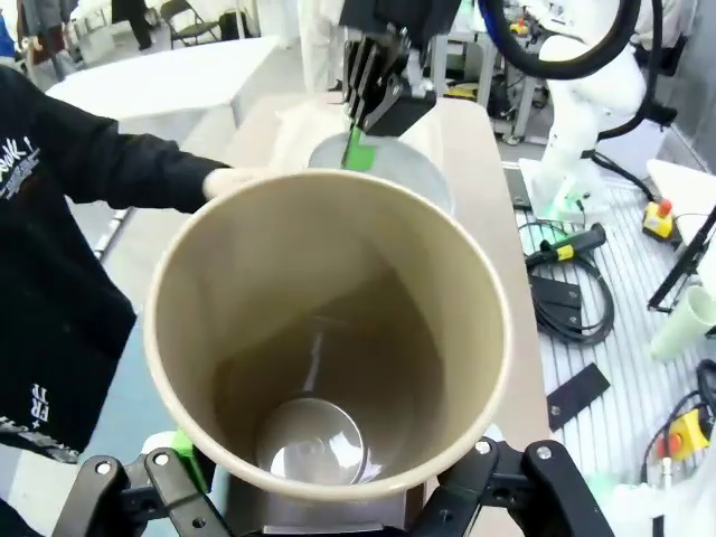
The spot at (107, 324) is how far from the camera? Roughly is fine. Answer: 56 centimeters
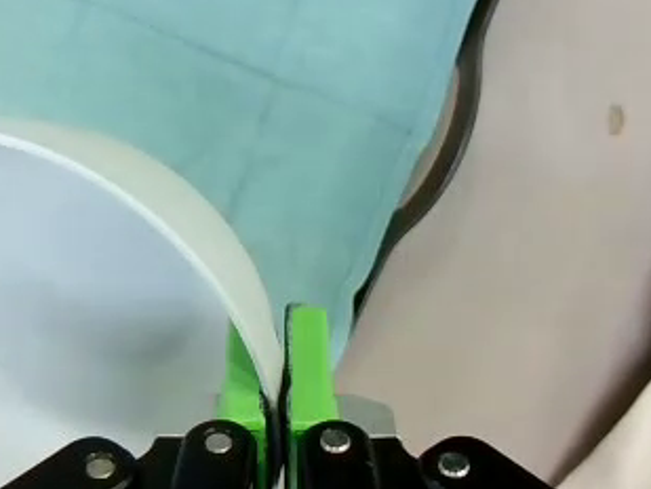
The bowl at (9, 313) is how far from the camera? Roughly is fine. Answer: 17 centimeters
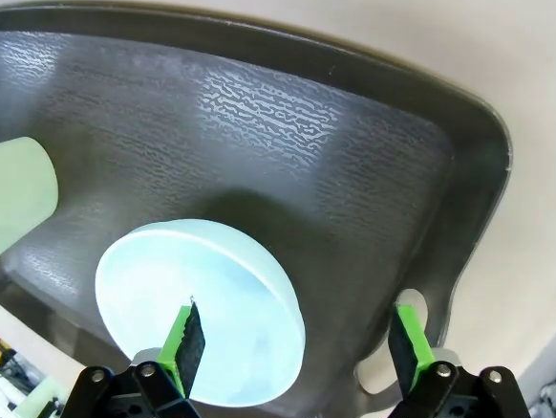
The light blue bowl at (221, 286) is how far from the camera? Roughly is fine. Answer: 15 centimeters
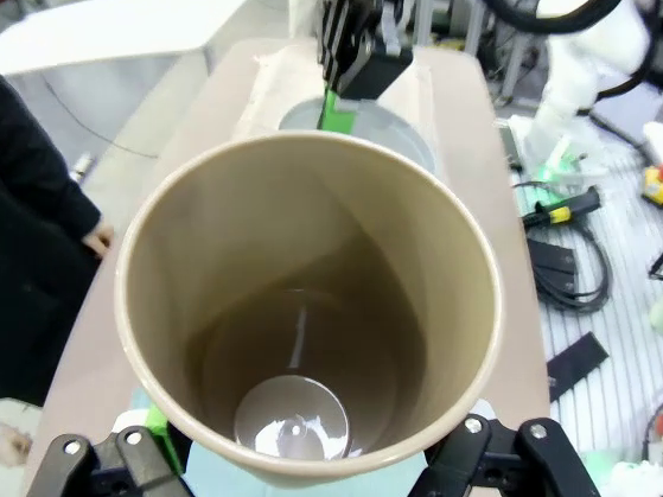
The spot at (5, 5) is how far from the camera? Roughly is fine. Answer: 248 centimeters
